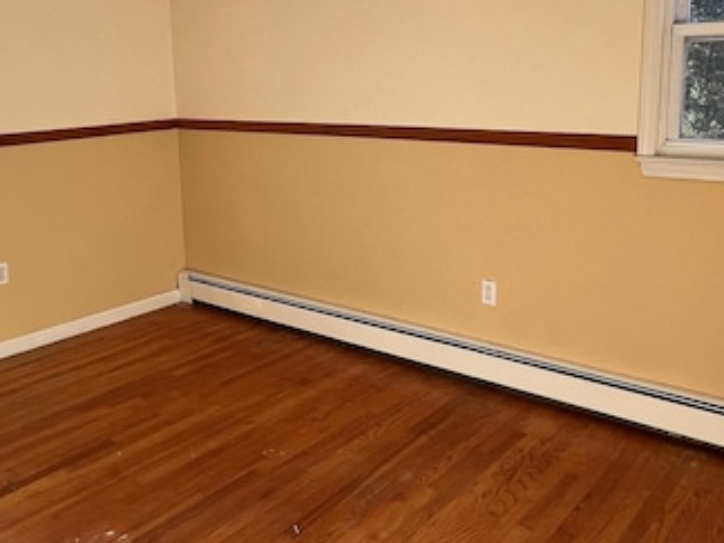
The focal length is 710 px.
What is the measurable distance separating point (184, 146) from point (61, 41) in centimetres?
91

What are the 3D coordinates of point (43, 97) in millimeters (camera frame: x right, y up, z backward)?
(-1605, 884, -3500)

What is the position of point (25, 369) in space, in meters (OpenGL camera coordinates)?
(-1.59, -0.45, -3.42)

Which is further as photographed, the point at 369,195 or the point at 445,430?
the point at 369,195

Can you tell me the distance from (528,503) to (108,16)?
10.2 feet

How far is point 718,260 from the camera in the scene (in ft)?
8.19

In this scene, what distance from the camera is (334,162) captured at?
3487mm

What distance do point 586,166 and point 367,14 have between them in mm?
1210

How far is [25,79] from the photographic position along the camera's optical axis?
3411 mm

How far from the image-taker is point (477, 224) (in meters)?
3.06

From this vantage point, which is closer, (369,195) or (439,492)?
(439,492)

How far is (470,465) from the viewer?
8.44 ft

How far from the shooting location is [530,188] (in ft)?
9.40

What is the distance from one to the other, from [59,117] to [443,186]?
2.01 metres

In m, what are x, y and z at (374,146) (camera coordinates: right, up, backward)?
(0.06, 0.60, -3.31)

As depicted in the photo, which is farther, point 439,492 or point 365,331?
point 365,331

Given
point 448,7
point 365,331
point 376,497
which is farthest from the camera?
point 365,331

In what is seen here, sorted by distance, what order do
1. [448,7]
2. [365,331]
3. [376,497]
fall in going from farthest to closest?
[365,331], [448,7], [376,497]

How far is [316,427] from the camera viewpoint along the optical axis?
285 centimetres

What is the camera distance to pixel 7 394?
3.17 meters

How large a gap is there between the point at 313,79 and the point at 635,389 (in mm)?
1995

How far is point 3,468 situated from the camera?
260 cm

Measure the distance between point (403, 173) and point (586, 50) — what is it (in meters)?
0.99
